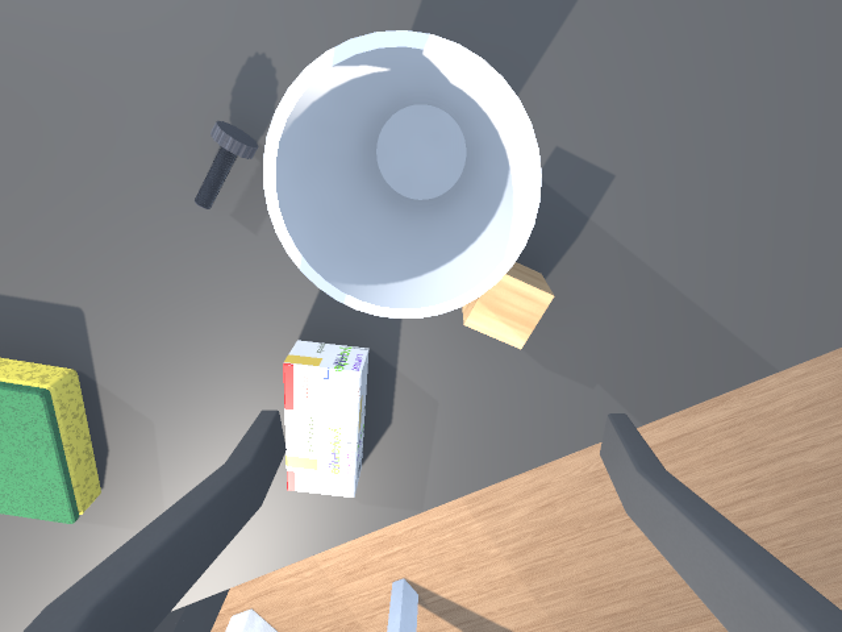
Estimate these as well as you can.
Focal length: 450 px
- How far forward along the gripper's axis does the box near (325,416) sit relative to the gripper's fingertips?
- Estimated 77 millimeters.
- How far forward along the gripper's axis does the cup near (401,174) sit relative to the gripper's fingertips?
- Estimated 101 millimeters.
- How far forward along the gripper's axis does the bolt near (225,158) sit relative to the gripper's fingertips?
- Estimated 94 millimeters.
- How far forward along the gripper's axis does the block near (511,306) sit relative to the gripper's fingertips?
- Estimated 73 millimeters.
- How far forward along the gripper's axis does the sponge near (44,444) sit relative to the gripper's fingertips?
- Estimated 77 millimeters.
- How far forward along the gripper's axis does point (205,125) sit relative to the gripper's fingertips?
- Estimated 106 millimeters.
